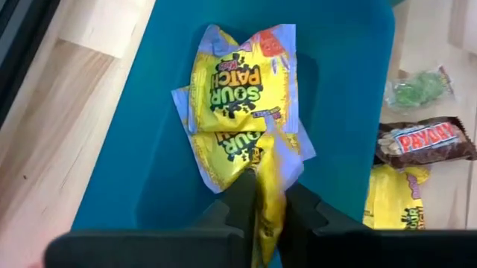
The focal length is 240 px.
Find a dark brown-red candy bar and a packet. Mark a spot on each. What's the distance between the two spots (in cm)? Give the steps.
Dark brown-red candy bar: at (429, 141), depth: about 18.0 cm
Packet: at (244, 85), depth: about 15.8 cm
Offset across the image: about 14.5 cm
Depth offset = 18.0 - 15.8 = 2.2 cm
Total distance = sqrt(offset across the image^2 + depth offset^2) = sqrt(14.5^2 + 2.2^2) = 14.7 cm
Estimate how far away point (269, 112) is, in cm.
15.7
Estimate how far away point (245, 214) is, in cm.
6.5
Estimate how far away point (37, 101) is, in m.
0.16
